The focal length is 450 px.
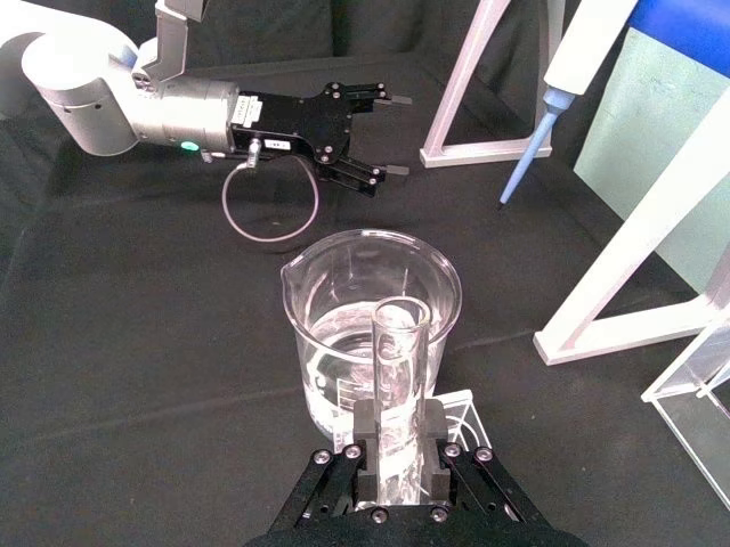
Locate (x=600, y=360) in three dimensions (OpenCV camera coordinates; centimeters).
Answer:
(18.6, 6.8, 35.2)

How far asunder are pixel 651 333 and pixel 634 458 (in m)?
0.110

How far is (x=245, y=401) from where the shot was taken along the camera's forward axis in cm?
32.0

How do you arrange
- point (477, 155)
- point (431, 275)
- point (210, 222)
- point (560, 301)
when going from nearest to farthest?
point (431, 275), point (560, 301), point (210, 222), point (477, 155)

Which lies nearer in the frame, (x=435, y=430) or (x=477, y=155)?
(x=435, y=430)

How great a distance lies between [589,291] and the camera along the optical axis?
0.308 meters

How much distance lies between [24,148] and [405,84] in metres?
0.694

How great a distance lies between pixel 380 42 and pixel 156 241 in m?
0.541

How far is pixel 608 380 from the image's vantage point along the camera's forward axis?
33.9 cm

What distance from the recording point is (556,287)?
1.350ft

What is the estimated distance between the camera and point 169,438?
301mm

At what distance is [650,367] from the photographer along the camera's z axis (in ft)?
1.142

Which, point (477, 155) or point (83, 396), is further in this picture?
point (477, 155)

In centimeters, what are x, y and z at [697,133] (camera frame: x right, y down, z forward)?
(17.7, -7.5, 23.6)

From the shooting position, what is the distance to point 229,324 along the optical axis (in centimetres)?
36.7

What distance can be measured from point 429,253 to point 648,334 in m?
0.224

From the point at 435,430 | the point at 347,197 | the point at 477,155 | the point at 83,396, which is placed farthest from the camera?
the point at 477,155

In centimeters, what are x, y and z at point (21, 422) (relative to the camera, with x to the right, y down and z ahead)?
(-23.7, 10.2, 30.7)

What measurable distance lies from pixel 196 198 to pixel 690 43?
43.0 centimetres

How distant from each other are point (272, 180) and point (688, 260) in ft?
2.218

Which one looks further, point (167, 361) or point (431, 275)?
point (167, 361)

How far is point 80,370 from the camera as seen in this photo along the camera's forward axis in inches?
13.19

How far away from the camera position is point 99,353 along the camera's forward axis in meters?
0.346
